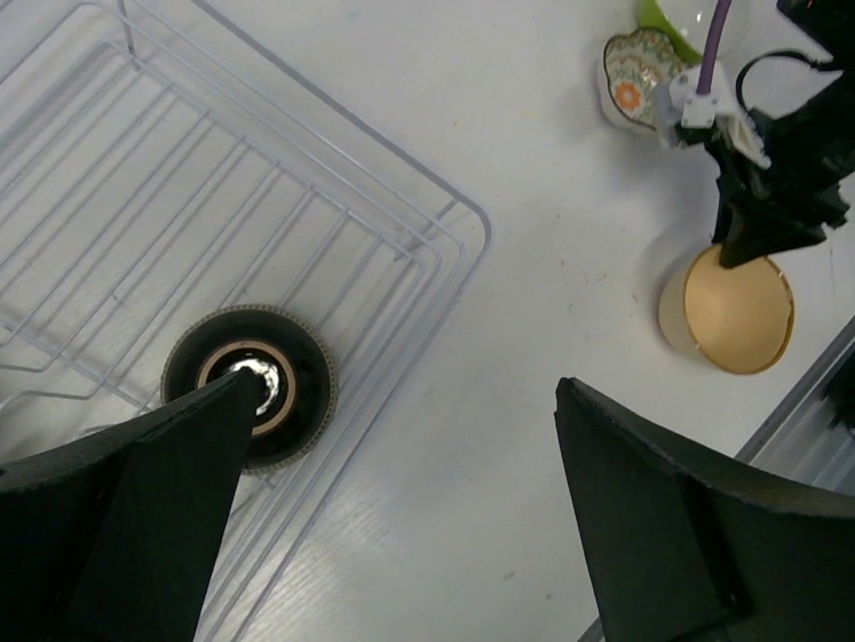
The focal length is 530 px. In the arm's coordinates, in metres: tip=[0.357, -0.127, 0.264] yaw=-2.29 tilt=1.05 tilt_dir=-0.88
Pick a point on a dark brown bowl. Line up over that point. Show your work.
Dark brown bowl: at (310, 380)
Going straight down, the gripper lands at: (338, 393)
Error right in the picture ≈ -0.019 m
Error up in the picture ≈ 0.007 m
Picture right, in the arm's axes = (cos(yaw), sin(yaw)) = (cos(-2.29), sin(-2.29)) = (-0.659, -0.752)
Picture up, in the arm's axes = (-sin(yaw), cos(yaw)) = (0.752, -0.659)
Move = error right · picture right + error up · picture up = -0.019 · (-0.659, -0.752) + 0.007 · (0.752, -0.659) = (0.018, 0.010) m
Goal = tip + move = (0.357, -0.127) + (0.018, 0.010) = (0.375, -0.117) m
Length of the move = √(0.018² + 0.010²) = 0.021 m
Lined up to begin with (within 0.02 m)? 0.021 ≥ 0.02, so no
